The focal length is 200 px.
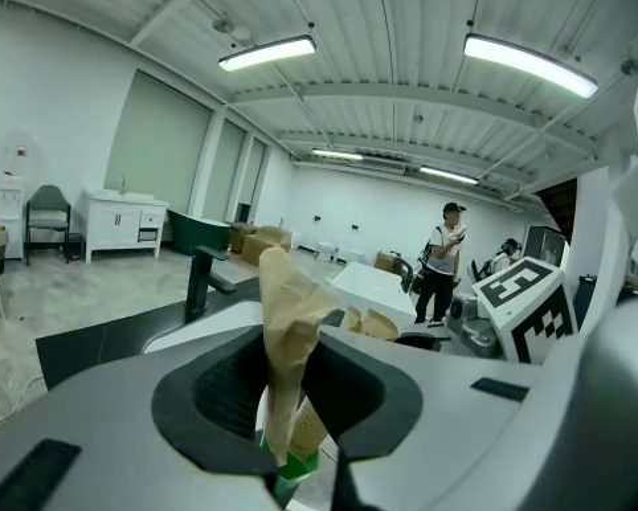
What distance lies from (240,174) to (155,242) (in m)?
2.550

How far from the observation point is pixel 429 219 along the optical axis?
4851 mm

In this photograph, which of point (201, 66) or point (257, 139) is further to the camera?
point (257, 139)

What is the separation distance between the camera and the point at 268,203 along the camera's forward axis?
4934mm

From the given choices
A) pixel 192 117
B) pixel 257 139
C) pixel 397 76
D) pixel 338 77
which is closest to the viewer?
pixel 397 76

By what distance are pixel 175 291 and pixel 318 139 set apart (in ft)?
13.995

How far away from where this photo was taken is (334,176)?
519.9 cm

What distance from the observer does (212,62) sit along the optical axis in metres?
1.884

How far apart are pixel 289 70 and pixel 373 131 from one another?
215.1cm

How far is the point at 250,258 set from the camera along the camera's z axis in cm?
355.4

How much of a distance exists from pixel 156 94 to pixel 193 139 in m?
1.047

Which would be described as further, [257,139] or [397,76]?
[257,139]

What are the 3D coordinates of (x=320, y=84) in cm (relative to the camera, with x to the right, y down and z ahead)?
(13.0, -251.6, 236.5)

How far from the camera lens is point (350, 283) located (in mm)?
2035

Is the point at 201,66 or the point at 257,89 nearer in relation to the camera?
the point at 201,66

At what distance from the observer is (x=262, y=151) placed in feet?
14.839

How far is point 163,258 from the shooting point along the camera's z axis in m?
2.414

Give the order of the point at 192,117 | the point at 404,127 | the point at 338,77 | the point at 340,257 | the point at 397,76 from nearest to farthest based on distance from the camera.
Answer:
the point at 397,76 < the point at 338,77 < the point at 192,117 < the point at 404,127 < the point at 340,257

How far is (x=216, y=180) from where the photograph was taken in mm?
3614

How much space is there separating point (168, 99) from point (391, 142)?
428.7 centimetres

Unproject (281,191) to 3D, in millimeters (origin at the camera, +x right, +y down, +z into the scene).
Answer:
(-1005, -1758, 5210)

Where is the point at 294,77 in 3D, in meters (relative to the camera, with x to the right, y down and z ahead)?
(-0.259, -2.618, 2.276)

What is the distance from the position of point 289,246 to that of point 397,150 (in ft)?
10.032
